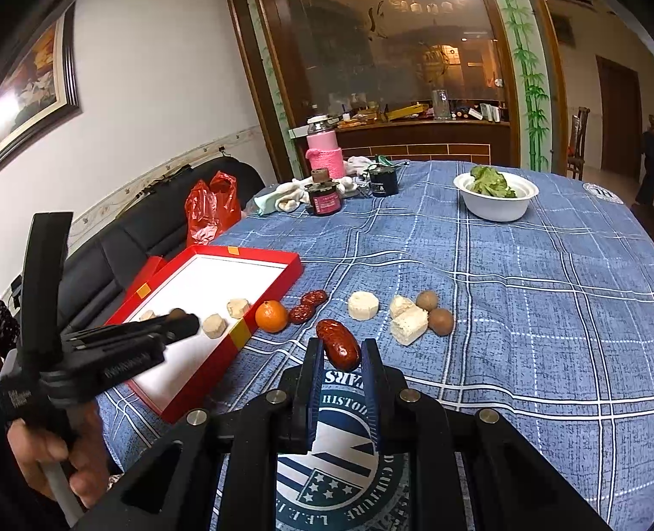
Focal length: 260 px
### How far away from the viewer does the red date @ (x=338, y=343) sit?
Roughly 0.116 m.

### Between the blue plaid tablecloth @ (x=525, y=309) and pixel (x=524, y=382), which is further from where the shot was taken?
The blue plaid tablecloth @ (x=525, y=309).

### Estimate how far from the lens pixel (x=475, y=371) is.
Roughly 0.174 m.

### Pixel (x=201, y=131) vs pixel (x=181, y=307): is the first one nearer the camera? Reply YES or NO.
NO.

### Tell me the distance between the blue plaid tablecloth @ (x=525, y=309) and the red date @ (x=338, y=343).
Roughly 0.219 m.

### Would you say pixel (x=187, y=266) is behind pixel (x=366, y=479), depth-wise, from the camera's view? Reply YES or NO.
YES.

